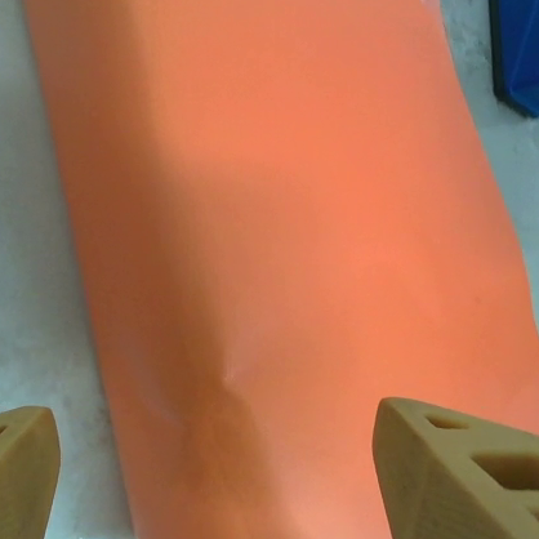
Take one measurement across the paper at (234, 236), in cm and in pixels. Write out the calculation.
Real span ≈ 15.6 cm
Edges: (80, 269), (494, 181)
Apparent span = √((494 - 80)² + (269 - 181)²) = 423 px
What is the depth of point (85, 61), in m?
0.144
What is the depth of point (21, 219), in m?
0.167
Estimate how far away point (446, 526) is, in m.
0.067
